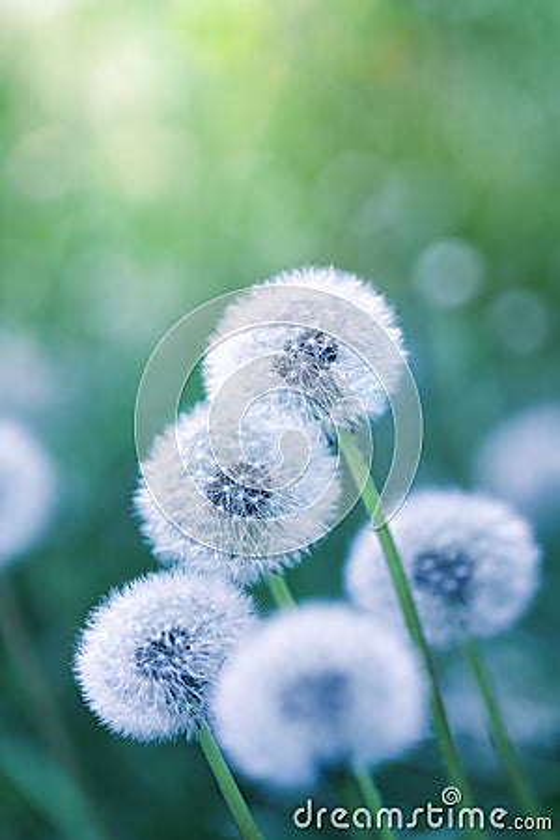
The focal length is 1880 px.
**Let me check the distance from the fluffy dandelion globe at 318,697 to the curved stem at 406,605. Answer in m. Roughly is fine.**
It comes to 0.06 m.

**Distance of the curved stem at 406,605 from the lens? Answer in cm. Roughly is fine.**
I'd say 43 cm.

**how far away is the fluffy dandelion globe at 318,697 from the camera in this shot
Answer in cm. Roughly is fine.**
Approximately 37 cm.

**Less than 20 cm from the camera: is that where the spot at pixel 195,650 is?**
no

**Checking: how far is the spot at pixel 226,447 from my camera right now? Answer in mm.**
440 mm from the camera.

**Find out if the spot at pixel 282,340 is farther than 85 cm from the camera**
no

